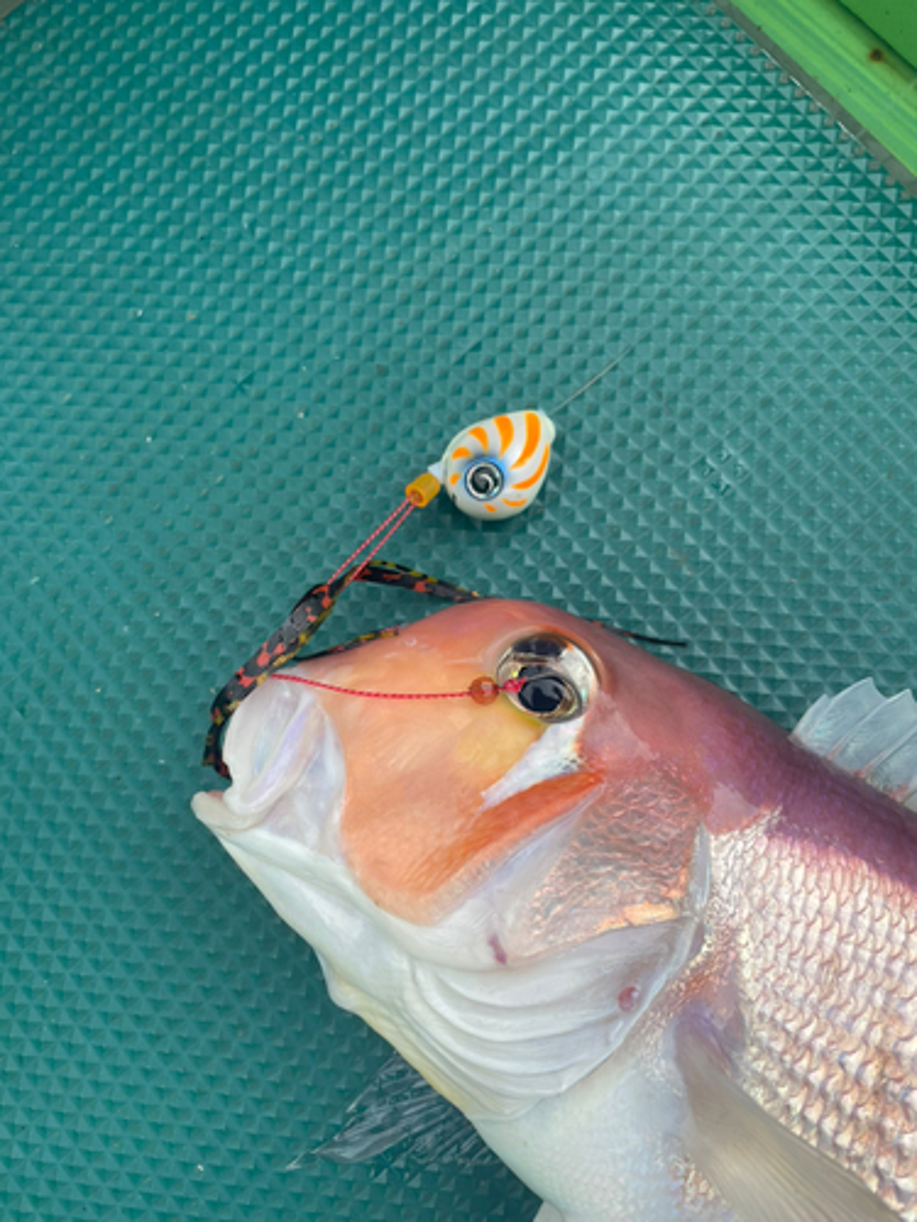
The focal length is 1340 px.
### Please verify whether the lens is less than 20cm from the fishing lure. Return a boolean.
false

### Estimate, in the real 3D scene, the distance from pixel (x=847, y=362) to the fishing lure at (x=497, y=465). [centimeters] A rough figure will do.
11cm

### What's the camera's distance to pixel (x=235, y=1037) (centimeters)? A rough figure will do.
36cm

